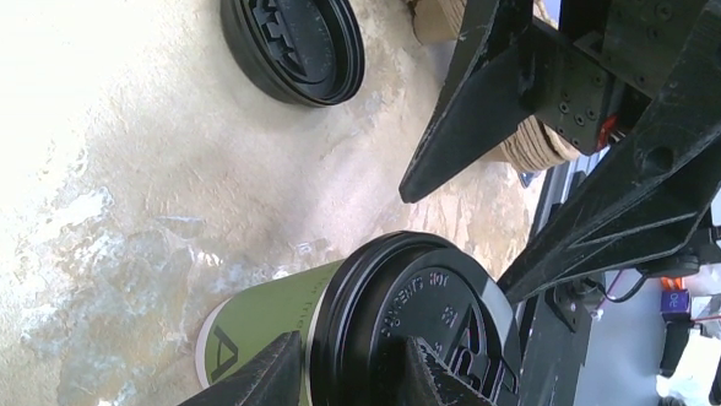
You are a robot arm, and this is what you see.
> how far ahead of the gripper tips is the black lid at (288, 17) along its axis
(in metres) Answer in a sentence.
The approach-axis offset between the TCP and the black lid at (288, 17) is 0.201 metres.
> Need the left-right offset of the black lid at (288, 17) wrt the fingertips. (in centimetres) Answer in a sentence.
Lining my fingers up with the black lid at (288, 17) takes a sideways move of 4.0 centimetres to the left.
